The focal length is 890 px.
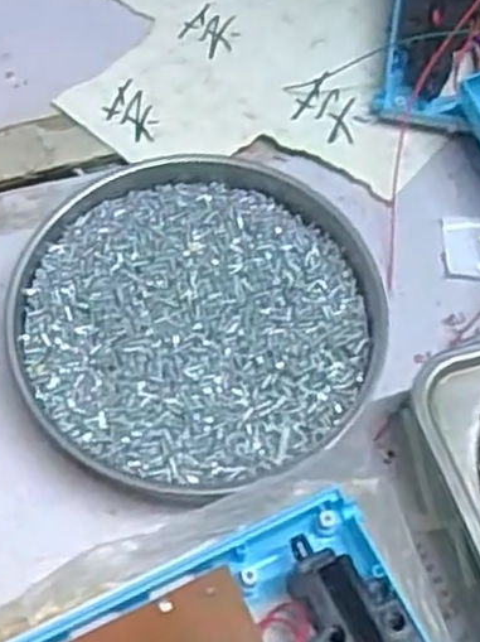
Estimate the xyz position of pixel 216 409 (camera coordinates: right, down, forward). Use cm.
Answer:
(-0.9, 3.1, 33.2)

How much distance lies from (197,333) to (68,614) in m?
0.12

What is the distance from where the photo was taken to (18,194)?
15.01 inches

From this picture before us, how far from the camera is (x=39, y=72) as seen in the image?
411 mm

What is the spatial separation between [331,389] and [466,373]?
0.163 ft

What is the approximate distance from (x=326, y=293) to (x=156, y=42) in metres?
0.16

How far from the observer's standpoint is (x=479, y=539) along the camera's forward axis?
28.1 cm

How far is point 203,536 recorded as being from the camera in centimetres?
28.2

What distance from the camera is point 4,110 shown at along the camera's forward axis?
1.299 ft

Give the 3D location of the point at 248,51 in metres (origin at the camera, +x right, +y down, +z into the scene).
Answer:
(0.005, -0.131, 0.421)

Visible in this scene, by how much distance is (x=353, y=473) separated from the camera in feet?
0.97

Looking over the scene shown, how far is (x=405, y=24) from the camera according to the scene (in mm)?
396

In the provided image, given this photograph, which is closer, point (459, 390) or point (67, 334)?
point (459, 390)

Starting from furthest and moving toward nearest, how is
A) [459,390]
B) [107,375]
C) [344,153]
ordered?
[344,153]
[107,375]
[459,390]

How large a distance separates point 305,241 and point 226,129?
0.230ft

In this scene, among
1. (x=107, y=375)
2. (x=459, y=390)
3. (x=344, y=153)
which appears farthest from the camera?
(x=344, y=153)

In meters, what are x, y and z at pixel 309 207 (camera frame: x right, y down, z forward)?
(0.028, -0.047, 0.366)

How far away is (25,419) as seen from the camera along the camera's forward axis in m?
0.33

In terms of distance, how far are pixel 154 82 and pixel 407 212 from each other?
5.15 inches

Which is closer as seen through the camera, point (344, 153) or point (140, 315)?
point (140, 315)

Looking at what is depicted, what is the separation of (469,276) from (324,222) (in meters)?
0.06

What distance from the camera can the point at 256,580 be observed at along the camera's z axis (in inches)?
10.91

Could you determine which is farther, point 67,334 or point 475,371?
point 67,334
